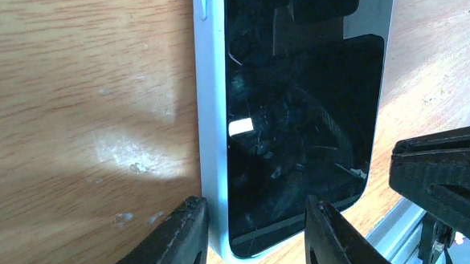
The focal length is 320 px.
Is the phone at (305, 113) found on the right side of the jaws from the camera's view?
yes
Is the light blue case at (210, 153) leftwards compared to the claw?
yes
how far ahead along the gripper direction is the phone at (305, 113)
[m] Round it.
The phone at (305, 113): 0.02 m.
